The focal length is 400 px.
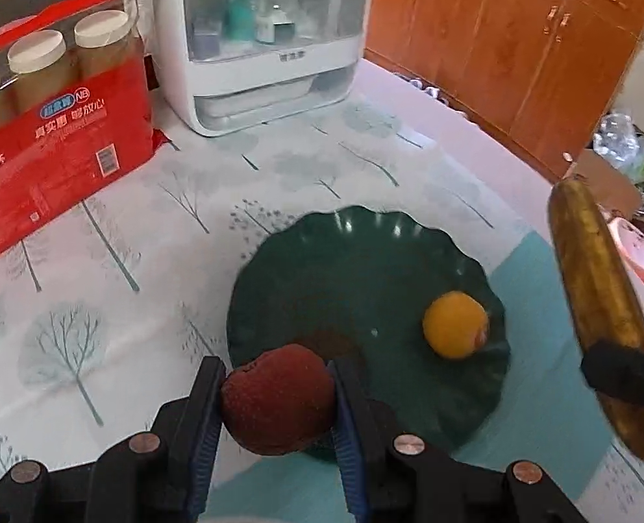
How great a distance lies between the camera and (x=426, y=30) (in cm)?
175.4

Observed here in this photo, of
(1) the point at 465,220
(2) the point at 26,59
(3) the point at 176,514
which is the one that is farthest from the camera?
(1) the point at 465,220

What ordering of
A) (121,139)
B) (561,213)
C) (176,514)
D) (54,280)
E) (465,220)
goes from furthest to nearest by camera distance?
1. (465,220)
2. (121,139)
3. (54,280)
4. (561,213)
5. (176,514)

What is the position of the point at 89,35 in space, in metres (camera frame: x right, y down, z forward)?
(-0.200, -0.206, 0.270)

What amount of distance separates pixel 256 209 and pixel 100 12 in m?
0.257

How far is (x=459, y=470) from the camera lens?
0.231 feet

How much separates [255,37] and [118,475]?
0.440 metres

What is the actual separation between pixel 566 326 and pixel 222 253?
1.211 ft

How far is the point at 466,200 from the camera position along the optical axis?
0.457 m

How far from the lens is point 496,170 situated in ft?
1.649

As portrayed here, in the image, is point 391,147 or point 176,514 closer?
point 176,514

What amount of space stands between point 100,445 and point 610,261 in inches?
13.44

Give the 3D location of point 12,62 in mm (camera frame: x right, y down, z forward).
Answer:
(-253, -173, 229)

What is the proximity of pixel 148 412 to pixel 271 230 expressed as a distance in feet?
0.680

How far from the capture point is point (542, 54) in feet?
4.504

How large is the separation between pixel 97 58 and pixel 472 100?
6.255 ft

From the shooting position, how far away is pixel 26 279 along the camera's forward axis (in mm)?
319

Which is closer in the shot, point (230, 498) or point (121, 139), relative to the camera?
point (230, 498)

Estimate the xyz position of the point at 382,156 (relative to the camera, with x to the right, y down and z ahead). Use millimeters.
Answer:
(76, -129, 481)

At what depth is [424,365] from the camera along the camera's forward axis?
32.0 cm

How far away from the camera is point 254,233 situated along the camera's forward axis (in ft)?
1.270

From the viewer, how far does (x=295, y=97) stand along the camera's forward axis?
19.78 inches
